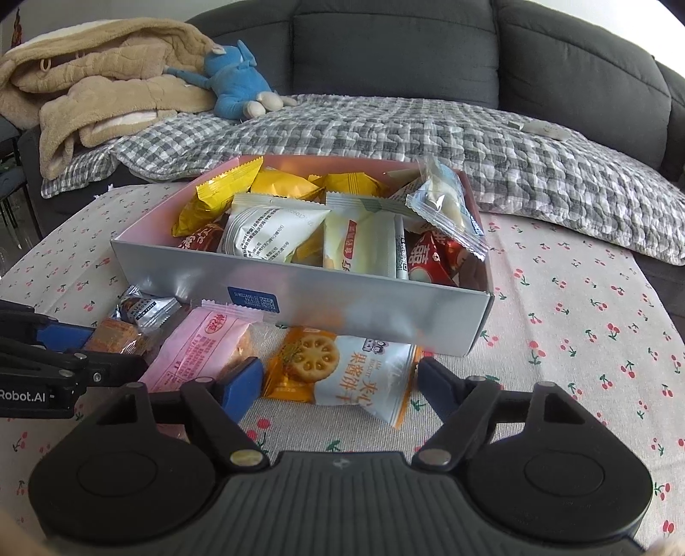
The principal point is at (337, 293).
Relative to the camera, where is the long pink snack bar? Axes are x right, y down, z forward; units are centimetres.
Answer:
[-6.3, 2.6, 13.4]
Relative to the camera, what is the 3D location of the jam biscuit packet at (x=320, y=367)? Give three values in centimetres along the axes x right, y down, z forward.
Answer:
[-0.9, 3.6, 14.5]
